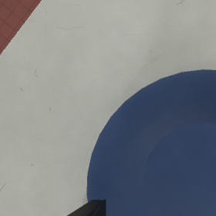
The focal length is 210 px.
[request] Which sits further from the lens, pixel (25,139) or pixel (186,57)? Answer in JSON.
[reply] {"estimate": "pixel (25,139)"}
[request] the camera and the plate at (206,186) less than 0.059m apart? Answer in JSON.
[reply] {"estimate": false}
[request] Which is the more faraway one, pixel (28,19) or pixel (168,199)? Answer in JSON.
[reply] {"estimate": "pixel (28,19)"}
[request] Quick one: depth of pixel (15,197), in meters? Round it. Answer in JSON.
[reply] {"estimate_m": 0.19}
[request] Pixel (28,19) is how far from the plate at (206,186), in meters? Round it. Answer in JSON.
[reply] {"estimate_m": 0.18}
